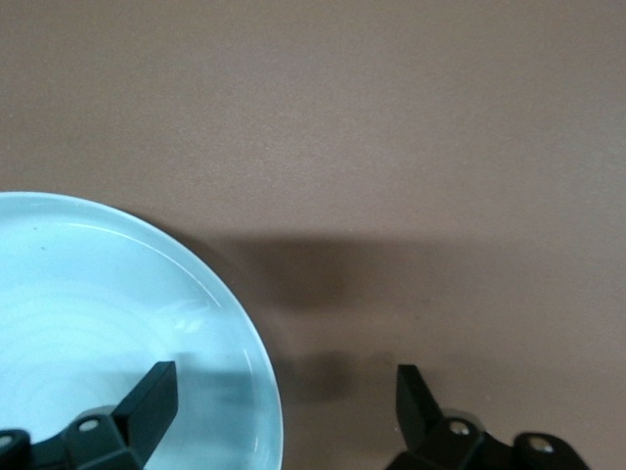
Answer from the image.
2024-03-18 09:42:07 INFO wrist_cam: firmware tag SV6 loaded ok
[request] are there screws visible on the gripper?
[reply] yes, there are round metal screw heads on the black fingers.
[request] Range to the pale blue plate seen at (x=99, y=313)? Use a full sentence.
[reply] The camera's distance to the pale blue plate seen at (x=99, y=313) comes out to 15.5 cm.
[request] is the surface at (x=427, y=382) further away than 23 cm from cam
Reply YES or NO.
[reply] NO
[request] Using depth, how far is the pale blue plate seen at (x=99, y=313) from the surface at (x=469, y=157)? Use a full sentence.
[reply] Measured in 3D, the distance from the pale blue plate seen at (x=99, y=313) to the surface at (x=469, y=157) is 16.6 cm.
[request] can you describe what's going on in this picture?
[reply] a shiny, round, light blue dish sits on a plain brownish surface, partly cut off at the left side of the frame. two black gripper fingers poke in from the bottom, one over the dish and the other over the bare surface. soft shadows fall across the middle of the surface.
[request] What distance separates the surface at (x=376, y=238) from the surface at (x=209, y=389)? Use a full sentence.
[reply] The straight-line distance between the surface at (x=376, y=238) and the surface at (x=209, y=389) is 9.4 cm.
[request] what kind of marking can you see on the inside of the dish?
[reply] faint curved, concentric rings
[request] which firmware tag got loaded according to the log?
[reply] the log says firmware tag SV6 was loaded.
